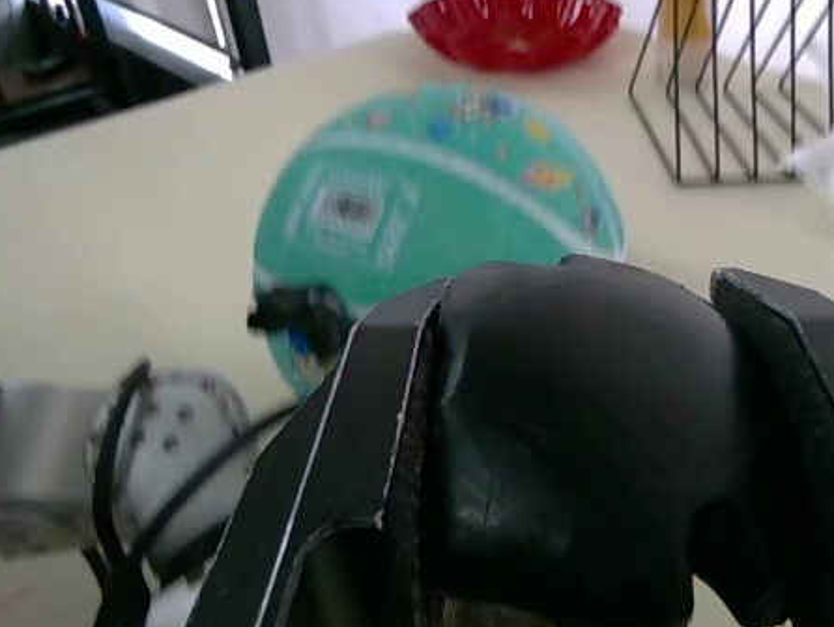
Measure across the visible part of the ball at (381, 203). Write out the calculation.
Real size: about 14.4 cm
Edges: (259, 231), (589, 157)
Size in pixels = sqrt((589 - 259)^2 + (231 - 157)^2) = 338 px
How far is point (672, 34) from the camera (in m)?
0.72
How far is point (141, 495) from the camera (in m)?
0.26
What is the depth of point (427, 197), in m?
0.28
